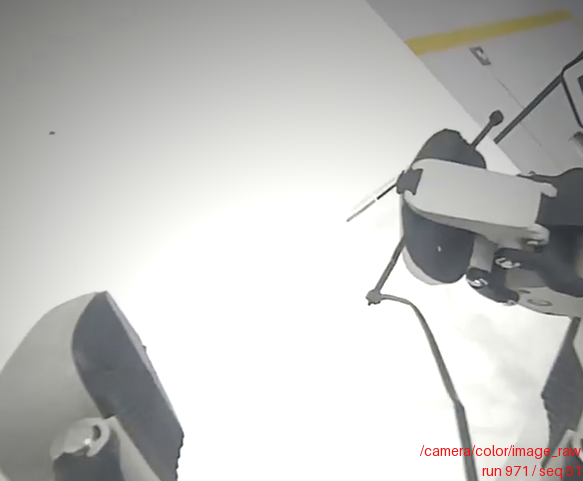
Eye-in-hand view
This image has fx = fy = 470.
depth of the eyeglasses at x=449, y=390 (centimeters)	30
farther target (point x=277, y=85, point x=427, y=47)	point x=427, y=47
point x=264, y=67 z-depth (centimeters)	41
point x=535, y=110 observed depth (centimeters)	93
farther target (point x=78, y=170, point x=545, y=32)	point x=545, y=32
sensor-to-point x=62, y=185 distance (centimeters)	28
